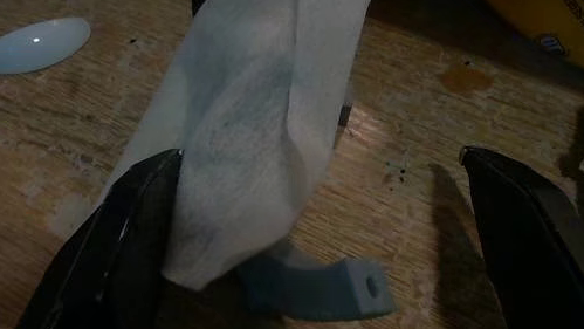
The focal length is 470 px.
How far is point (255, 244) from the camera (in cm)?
8.7
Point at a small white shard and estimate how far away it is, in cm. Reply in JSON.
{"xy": [26, 46], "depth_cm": 16.6}
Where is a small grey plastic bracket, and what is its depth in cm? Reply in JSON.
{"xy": [317, 290], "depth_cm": 11.3}
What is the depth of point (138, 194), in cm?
8.1
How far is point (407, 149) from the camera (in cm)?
14.7
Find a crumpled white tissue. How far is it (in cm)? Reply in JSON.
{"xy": [266, 112], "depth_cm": 9.1}
